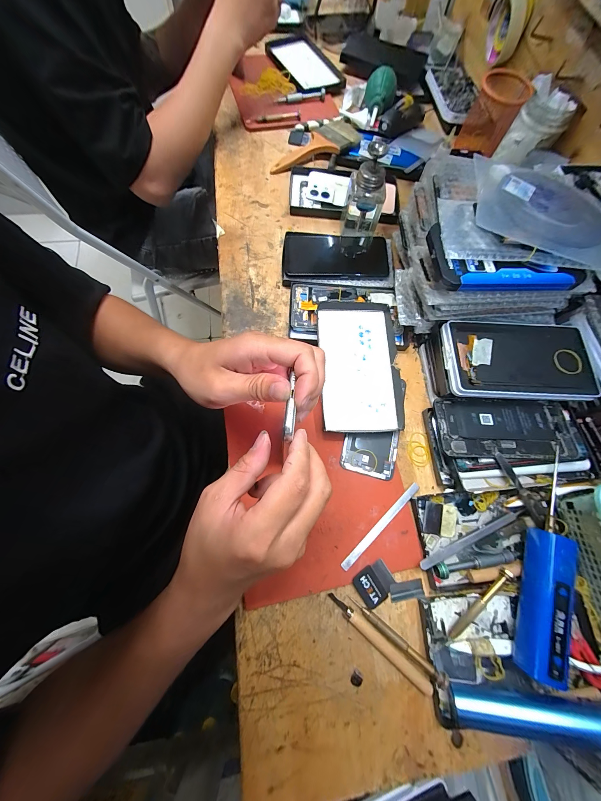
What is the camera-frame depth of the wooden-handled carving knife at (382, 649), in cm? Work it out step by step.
Edge pixels: (332, 593), (432, 695)
Physical span across the view ≈ 14.8 cm
Apparent span = √((432 − 332)² + (695 − 593)²) = 143 px
Focal length ≈ 270 px
Distance = focal length × physical span ÷ apparent span = 270 × 14.8 ÷ 143 = 27.9 cm
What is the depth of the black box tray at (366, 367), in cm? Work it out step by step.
Edge pixels: (357, 302), (365, 433)
Physical span across the view ≈ 17.6 cm
Apparent span = √((365 − 357)² + (433 − 302)²) = 131 px
Distance = focal length × physical span ÷ apparent span = 270 × 17.6 ÷ 131 = 36.3 cm
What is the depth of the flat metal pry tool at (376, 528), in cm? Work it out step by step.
Edge pixels: (417, 484), (342, 569)
Physical span across the view ≈ 13.3 cm
Apparent span = √((417 − 342)² + (569 − 484)²) = 113 px
Distance = focal length × physical span ÷ apparent span = 270 × 13.3 ÷ 113 = 31.8 cm
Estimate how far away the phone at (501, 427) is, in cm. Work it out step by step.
Edge pixels: (436, 430), (579, 435)
Physical span across the view ≈ 17.7 cm
Apparent span = √((579 − 436)² + (435 − 430)²) = 143 px
Distance = focal length × physical span ÷ apparent span = 270 × 17.7 ÷ 143 = 33.4 cm
